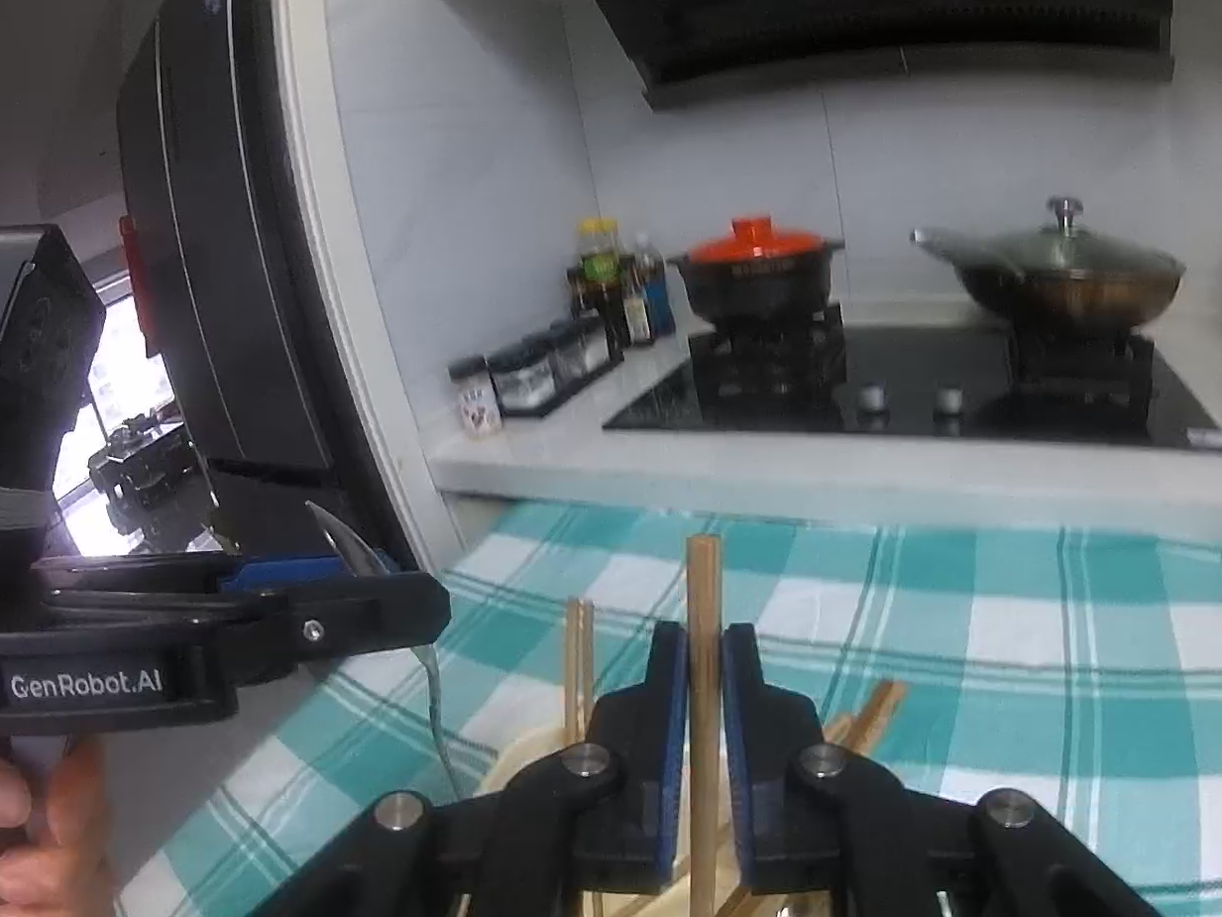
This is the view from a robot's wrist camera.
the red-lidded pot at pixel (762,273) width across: 8 inches
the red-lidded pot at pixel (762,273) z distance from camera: 28 inches
